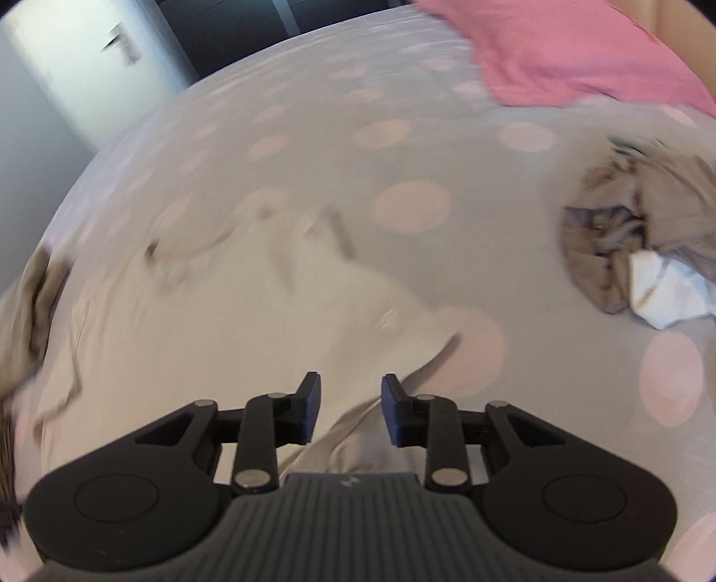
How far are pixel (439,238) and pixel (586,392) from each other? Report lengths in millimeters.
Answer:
152 mm
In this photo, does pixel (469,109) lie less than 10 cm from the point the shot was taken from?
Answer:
no
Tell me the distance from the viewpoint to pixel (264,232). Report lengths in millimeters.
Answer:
293 mm
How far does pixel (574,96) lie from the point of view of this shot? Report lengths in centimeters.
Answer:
27.6 cm
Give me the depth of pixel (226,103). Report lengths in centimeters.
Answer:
50.3 cm
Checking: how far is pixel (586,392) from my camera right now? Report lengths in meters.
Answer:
0.159 m
